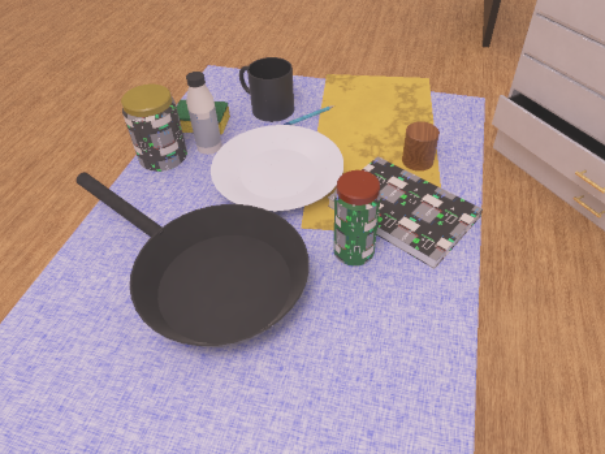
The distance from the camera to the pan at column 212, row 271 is 28.4in.
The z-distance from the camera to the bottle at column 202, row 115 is 33.4in.
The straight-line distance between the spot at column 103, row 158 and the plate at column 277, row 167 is 53.4in.
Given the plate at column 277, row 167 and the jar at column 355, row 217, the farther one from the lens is the plate.
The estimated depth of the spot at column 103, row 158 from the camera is 78.3in.
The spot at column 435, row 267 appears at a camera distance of 28.2in.
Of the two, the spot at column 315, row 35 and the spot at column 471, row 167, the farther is the spot at column 315, row 35.
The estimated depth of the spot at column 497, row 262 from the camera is 61.8in.
